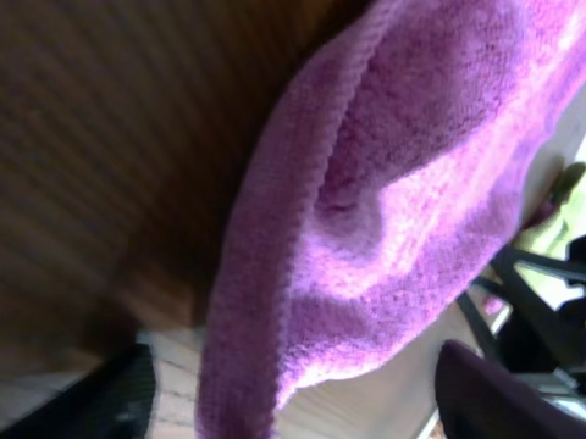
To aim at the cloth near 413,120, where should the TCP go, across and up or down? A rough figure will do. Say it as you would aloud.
Three centimetres to the right, then five centimetres up
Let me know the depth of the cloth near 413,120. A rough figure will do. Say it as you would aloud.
Nine centimetres
